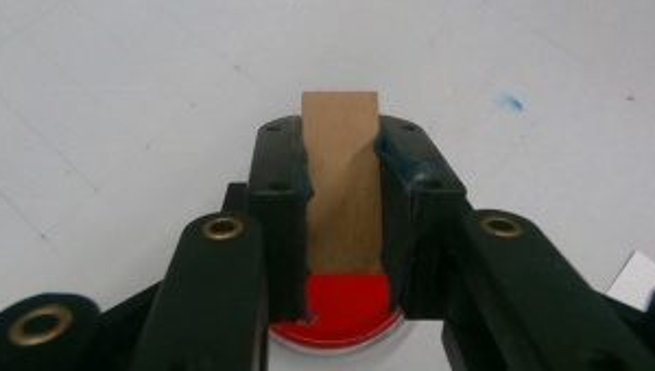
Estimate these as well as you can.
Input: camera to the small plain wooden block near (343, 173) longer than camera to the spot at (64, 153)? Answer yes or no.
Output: No
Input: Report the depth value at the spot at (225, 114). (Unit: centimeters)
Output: 23 cm
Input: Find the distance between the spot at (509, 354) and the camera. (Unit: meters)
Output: 0.06 m
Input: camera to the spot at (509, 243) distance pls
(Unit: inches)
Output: 3 in
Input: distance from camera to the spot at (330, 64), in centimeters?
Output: 24 cm
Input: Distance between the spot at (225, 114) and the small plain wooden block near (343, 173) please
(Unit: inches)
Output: 6 in
